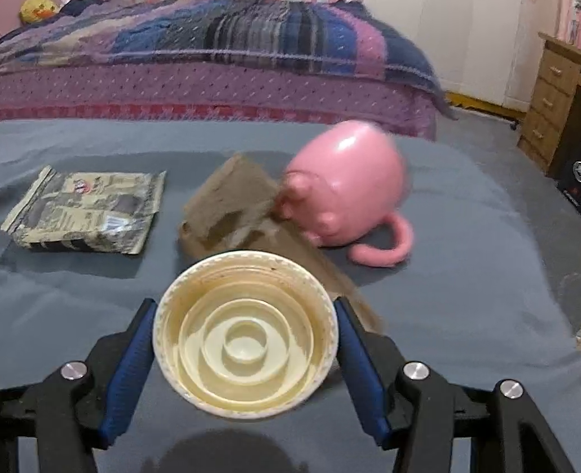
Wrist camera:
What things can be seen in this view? round white object, pink object, brown item, wrapper, table, plaid cloth, wooden drawers
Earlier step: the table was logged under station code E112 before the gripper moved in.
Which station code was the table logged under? The table was logged under station code E112.
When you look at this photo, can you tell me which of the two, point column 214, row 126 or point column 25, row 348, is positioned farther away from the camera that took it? Point column 214, row 126
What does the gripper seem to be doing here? It seems to be picking up or holding a round, cream-white object over a table.
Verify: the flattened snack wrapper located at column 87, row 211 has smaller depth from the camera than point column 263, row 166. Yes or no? Yes
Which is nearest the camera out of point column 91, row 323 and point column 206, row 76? Point column 91, row 323
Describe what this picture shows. A gripper with blue pads has a round, cream-white object between its fingers, with a shiny pink object with a curly tail, a brown item and a wrapper on a blue-grey table behind it.
